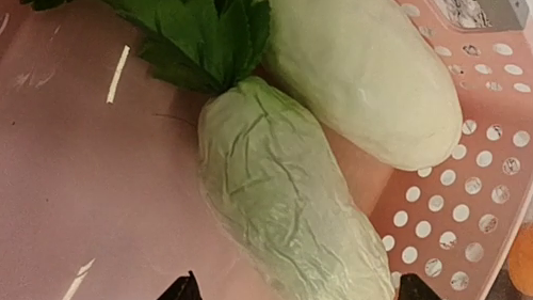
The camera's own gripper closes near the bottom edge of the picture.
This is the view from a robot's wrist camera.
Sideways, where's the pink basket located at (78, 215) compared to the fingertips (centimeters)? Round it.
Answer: 8 centimeters to the left.
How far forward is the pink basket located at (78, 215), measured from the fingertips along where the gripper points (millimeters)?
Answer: 26 millimeters.
